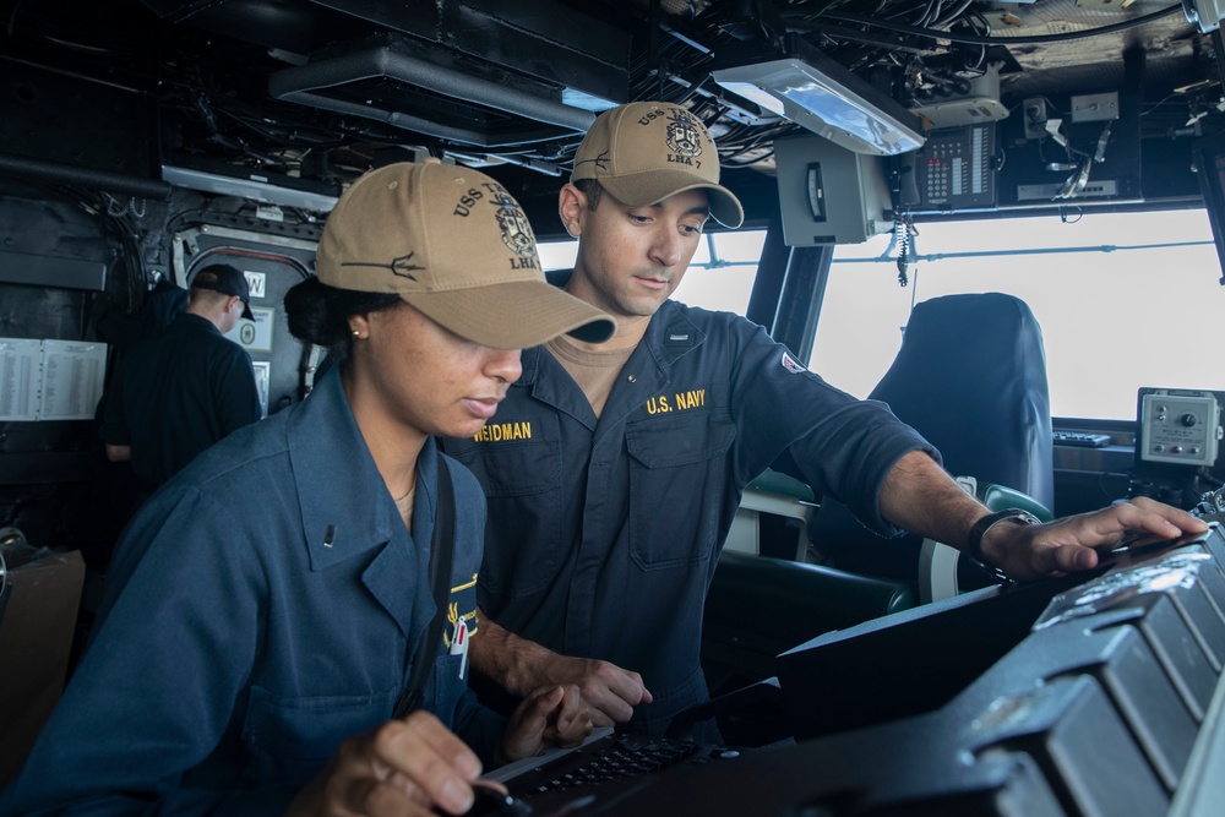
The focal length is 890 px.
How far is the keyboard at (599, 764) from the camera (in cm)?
97.0
